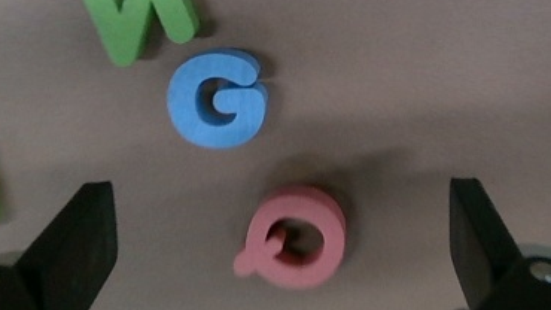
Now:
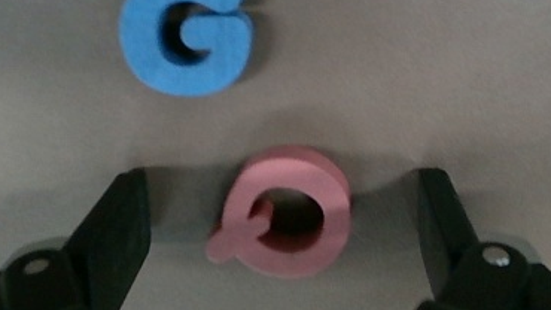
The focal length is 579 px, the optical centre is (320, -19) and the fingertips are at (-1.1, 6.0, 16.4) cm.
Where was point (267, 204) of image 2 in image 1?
[280, 229]
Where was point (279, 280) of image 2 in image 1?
[291, 290]
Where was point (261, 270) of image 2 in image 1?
[276, 282]
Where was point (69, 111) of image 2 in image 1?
[128, 159]
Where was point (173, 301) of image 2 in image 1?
[209, 306]
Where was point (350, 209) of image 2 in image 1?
[346, 235]
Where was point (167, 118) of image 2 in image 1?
[203, 164]
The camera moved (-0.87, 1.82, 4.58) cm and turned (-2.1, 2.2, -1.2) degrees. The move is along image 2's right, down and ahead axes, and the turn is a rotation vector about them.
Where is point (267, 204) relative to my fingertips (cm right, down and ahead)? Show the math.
Match in image 1: (280, 229)
Lens distortion: small
Without the rotation = (280, 229) rotated by (2.1, -2.2, 1.2) degrees = (253, 204)
Shift in x = 253 - 267 = -14 px
Pixels from centre = 253 - 320 = -67 px
Depth = (focal length * move right - pixels from centre * move ahead) / shift = (579 * (-0.87) - (-67) * 4.58) / (-14) = (-503.73 - (-306.86)) / (-14) = -196.87 / (-14) = 14.1 cm
Right of the camera = (x - centre x) * depth / focal length = (267 - 320) * 14.1 / 579 = -1.3 cm
Down from the camera = (y - centre y) * depth / focal length = (204 - (-19)) * 14.1 / 579 = 5.4 cm
From the fingertips = (right, down, depth) - fingertips = (-1.3, 5.4, 14.1) - (-1.1, 6.0, 16.4) = (-0.2, -0.6, -2.3) cm
Between the fingers? yes
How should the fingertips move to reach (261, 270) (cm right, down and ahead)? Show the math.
Match in image 1: (276, 282)
Lens distortion: small, but the shift is too small to rely on once the turn is undone
Estimated depth ~ 14.5 cm
Right of the camera = (x - centre x) * depth / focal length = (261 - 320) * 14.5 / 579 = -1.5 cm
Down from the camera = (y - centre y) * depth / focal length = (270 - (-19)) * 14.5 / 579 = 7.2 cm
From the fingertips = (right, down, depth) - fingertips = (-1.5, 7.2, 14.5) - (-1.1, 6.0, 16.4) = (-0.4, 1.2, -1.9) cm
Between the fingers? maybe
